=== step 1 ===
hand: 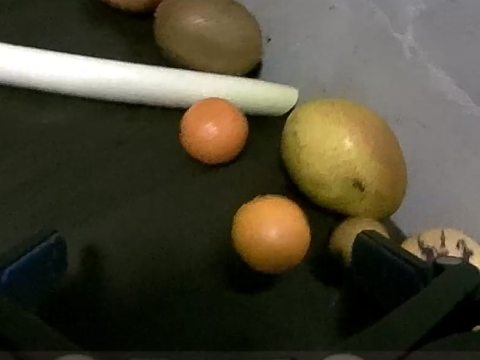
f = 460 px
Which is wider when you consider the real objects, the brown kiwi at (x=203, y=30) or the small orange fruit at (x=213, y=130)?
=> brown kiwi
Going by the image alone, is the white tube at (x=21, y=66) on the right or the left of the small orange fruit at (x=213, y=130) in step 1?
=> left
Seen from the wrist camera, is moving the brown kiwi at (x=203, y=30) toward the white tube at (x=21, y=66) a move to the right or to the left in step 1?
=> left
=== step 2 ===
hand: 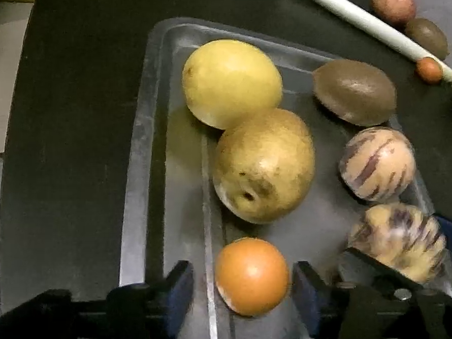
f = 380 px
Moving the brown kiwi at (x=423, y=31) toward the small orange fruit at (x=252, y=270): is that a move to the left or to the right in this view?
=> left
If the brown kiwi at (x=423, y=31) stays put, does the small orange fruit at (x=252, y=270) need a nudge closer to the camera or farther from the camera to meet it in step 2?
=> farther
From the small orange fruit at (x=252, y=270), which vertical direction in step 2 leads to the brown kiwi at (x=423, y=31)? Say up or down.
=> up
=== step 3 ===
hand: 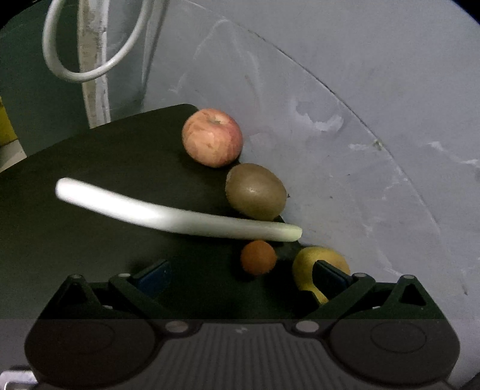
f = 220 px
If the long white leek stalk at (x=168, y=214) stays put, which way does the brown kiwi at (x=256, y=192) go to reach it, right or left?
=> left
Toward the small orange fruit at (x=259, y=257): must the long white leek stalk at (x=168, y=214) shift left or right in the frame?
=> right
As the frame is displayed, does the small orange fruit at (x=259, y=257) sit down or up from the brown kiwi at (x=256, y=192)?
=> down
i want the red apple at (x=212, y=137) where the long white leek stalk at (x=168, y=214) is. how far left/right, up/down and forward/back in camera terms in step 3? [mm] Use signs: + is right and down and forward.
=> [-34, 77, -30]
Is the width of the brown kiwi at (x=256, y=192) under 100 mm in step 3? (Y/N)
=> Y
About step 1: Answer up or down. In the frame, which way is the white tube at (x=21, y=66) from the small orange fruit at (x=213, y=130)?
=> up
